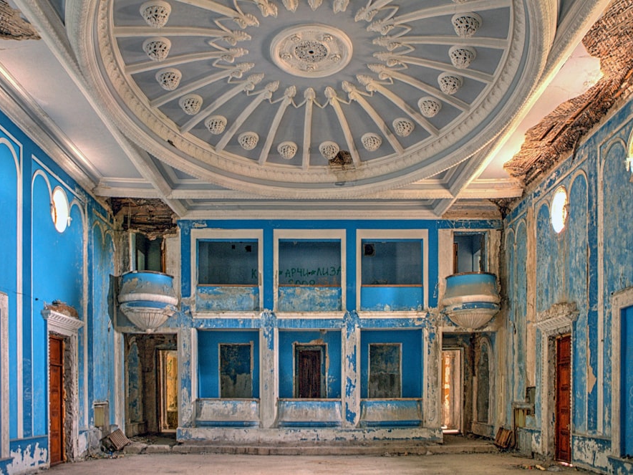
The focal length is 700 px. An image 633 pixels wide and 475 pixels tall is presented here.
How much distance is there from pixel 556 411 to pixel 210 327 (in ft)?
25.8

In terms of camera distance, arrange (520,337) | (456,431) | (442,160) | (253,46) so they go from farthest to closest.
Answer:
1. (456,431)
2. (520,337)
3. (442,160)
4. (253,46)

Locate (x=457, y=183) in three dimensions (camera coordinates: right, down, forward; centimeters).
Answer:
(285, -109, 1431)

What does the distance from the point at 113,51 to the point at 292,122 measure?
391 cm

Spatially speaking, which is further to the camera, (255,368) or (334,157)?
(255,368)

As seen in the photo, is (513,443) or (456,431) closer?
(513,443)

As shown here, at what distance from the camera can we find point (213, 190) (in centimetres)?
1496

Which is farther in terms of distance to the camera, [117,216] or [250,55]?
[117,216]

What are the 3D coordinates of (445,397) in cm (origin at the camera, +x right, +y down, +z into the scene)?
(439, 546, 2409)

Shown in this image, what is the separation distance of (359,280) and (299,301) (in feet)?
4.95

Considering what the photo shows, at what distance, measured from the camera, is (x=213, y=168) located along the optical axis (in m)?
13.5

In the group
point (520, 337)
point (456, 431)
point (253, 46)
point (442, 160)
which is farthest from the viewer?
point (456, 431)

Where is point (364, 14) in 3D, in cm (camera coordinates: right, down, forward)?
(62, -288, 909)

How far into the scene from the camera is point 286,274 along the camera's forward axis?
692 inches

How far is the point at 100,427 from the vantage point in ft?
48.7

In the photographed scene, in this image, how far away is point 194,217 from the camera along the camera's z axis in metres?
16.9

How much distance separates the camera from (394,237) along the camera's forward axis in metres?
16.9

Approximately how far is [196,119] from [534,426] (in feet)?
28.5

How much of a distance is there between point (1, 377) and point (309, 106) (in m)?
6.37

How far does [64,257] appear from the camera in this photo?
12934 millimetres

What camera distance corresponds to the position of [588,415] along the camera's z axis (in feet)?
36.0

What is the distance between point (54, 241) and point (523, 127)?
8386 mm

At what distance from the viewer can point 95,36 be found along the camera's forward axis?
8873 mm
